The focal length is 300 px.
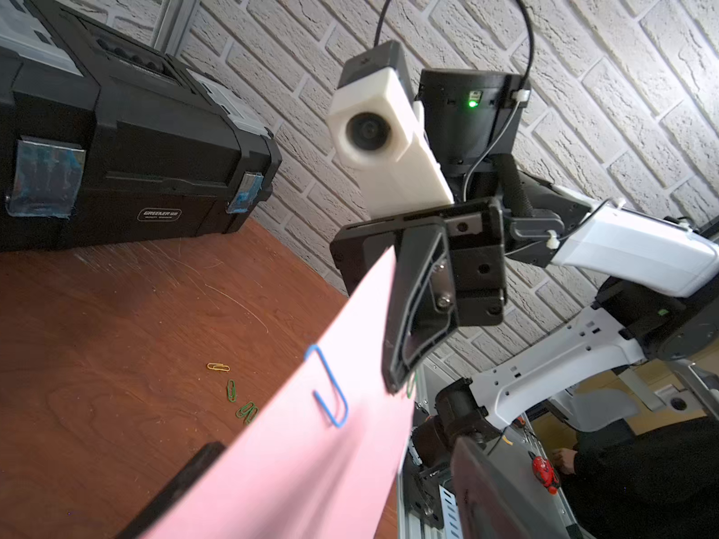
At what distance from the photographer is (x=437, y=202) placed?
17.7 centimetres

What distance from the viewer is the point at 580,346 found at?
0.387 meters

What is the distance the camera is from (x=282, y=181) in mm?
651

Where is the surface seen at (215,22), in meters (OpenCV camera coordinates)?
(-0.269, -0.429, 0.557)

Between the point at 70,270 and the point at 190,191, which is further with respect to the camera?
the point at 190,191

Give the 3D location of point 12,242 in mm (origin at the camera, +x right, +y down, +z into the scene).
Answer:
(-333, -25, 269)

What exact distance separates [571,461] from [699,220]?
2.326ft

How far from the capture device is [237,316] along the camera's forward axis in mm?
430

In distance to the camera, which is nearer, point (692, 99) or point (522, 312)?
point (692, 99)

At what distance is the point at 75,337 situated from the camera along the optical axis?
273mm

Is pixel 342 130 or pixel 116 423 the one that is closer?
pixel 342 130

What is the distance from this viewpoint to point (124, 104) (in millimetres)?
274

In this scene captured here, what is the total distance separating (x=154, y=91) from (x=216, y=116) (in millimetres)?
83

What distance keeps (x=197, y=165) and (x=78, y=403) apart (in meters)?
0.267

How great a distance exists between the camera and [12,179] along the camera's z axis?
22.7 centimetres

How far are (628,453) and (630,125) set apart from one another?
0.790 m

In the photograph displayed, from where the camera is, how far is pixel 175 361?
0.325 m
